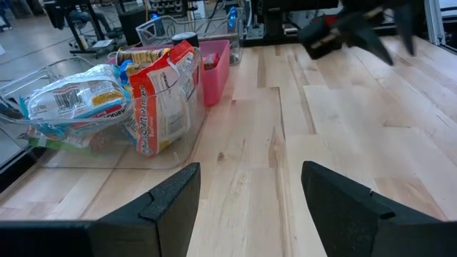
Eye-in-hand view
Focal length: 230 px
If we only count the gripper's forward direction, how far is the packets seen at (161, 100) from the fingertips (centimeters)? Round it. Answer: That'd be 15 cm.
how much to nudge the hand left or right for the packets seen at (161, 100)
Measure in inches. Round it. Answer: About 3 in left.
